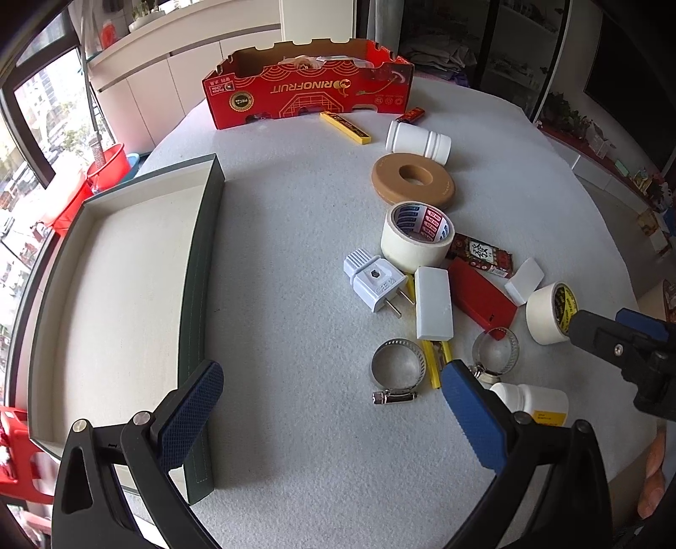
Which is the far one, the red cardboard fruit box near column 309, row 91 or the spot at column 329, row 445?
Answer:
the red cardboard fruit box near column 309, row 91
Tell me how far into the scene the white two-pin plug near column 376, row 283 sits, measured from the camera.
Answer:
about 17 centimetres
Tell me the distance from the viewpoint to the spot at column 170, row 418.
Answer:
about 6 centimetres
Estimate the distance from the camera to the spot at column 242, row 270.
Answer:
about 19 centimetres
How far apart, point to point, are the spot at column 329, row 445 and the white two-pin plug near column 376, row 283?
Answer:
about 11 centimetres
